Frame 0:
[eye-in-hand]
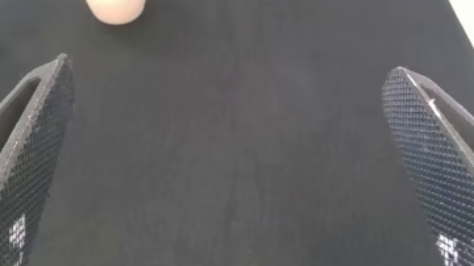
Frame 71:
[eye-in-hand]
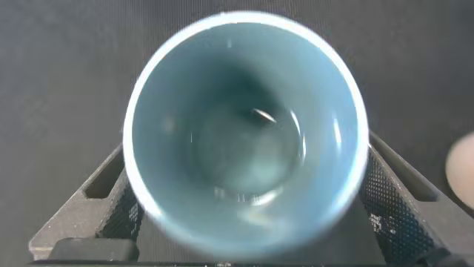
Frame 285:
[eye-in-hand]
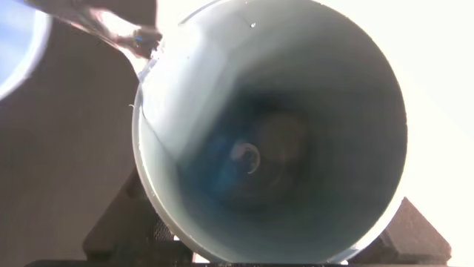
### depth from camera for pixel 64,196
Looks like 276 millimeters.

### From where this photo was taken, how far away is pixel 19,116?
Estimated at 203 millimeters.

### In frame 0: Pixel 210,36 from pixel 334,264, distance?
Close to 236 millimeters.

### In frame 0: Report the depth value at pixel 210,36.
The camera is 418 millimeters from pixel 210,36.

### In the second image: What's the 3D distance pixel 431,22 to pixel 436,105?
Looks like 61 millimeters.

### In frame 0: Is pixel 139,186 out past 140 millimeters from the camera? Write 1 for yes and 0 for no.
1

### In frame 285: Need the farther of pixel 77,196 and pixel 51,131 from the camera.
Pixel 77,196, by depth.

